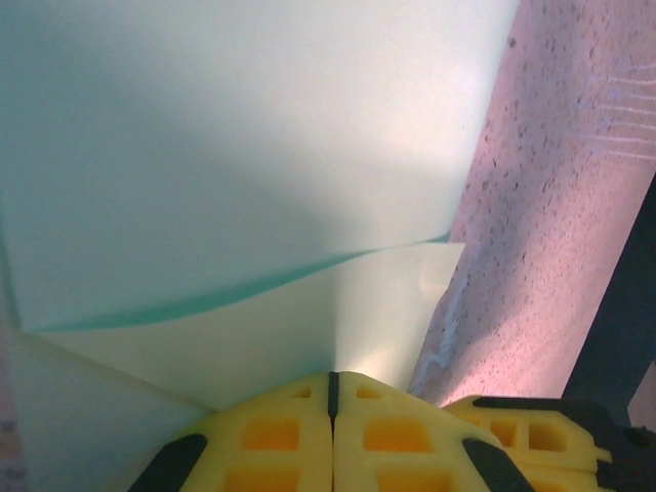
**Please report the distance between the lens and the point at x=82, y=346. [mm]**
51

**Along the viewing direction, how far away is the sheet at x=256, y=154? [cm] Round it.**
6

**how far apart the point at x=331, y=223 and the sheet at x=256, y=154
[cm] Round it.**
2

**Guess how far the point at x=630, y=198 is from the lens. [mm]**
370

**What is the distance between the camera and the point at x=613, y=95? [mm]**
200

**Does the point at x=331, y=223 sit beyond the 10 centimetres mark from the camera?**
no

